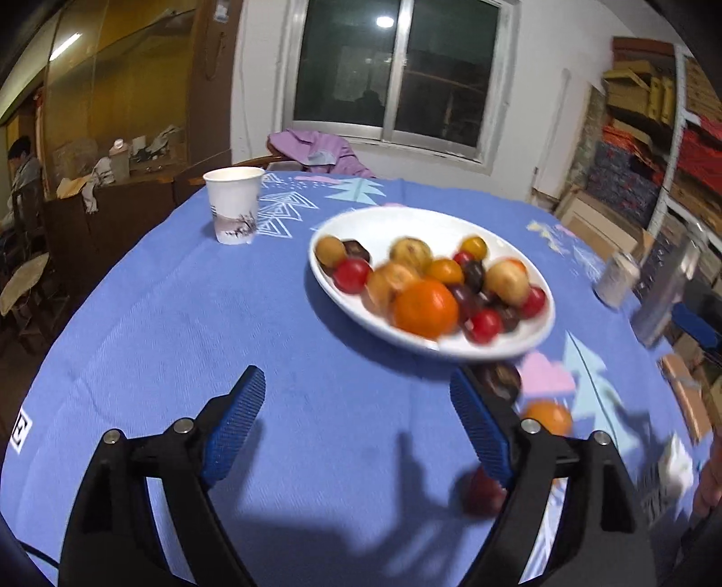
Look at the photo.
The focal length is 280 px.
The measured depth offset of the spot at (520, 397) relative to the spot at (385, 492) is 0.058 metres.
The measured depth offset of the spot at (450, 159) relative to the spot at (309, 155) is 0.271 metres.
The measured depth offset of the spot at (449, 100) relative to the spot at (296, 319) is 0.931 metres.
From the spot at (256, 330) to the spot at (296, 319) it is 0.036 metres.
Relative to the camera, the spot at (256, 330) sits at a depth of 0.210 metres.
